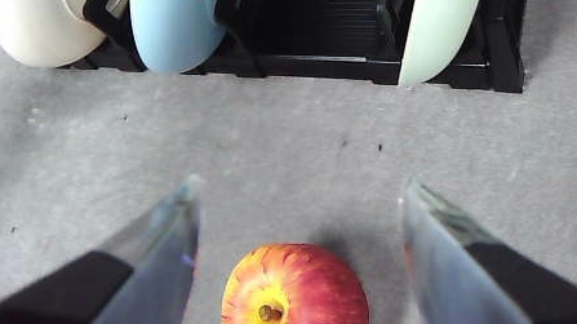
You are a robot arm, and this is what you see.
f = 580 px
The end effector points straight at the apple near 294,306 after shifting 0.4 cm left and 12.2 cm down.
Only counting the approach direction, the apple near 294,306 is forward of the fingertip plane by 10.0 cm.
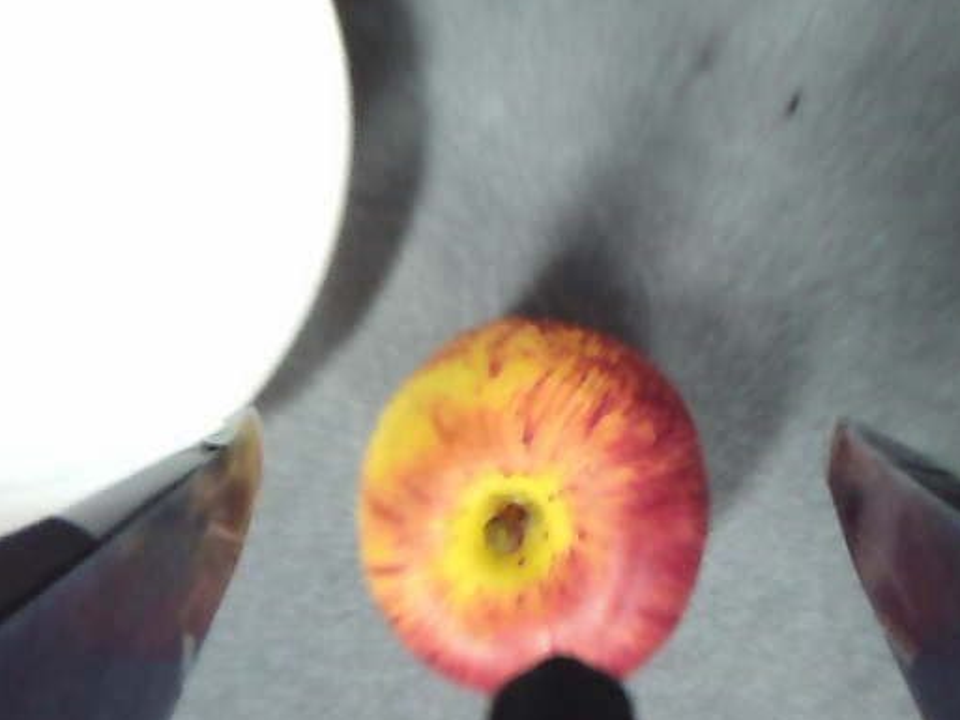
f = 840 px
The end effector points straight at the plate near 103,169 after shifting 11.5 cm left and 1.9 cm up.
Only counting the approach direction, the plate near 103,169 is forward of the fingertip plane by 10.0 cm.
